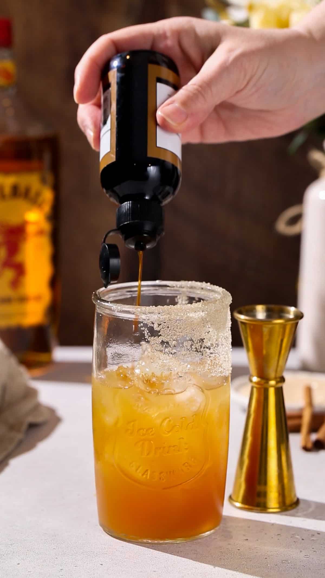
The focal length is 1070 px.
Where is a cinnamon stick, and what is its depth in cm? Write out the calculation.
Location: (306, 420)
Opposite edges: (305, 451), (308, 385)
Size in pixels = sqrt((308 - 305)^2 + (451 - 385)^2) = 66 px
Actual size ≈ 4.2 cm
Depth = focal length * actual size / size in pixels = 1070 * 4.2 / 66 = 68.1 cm
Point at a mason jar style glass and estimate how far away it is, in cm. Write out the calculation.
Location: (161, 408)
Opposite edges: (157, 540), (164, 283)
Size in pixels = sqrt((164 - 157)^2 + (540 - 283)^2) = 257 px
Actual size ≈ 12.9 cm
Depth = focal length * actual size / size in pixels = 1070 * 12.9 / 257 = 53.7 cm
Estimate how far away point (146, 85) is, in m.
0.568
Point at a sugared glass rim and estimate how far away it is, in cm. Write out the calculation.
Location: (161, 288)
Opposite edges: (92, 300), (231, 296)
Size in pixels = sqrt((231 - 92)^2 + (300 - 296)^2) = 139 px
Actual size ≈ 7.3 cm
Depth = focal length * actual size / size in pixels = 1070 * 7.3 / 139 = 56.2 cm
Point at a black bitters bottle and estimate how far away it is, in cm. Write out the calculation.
Location: (138, 149)
Opposite edges: (115, 279), (141, 50)
Size in pixels = sqrt((141 - 115)^2 + (279 - 50)^2) = 230 px
Actual size ≈ 12.1 cm
Depth = focal length * actual size / size in pixels = 1070 * 12.1 / 230 = 56.3 cm
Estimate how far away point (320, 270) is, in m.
0.863
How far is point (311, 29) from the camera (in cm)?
65.8
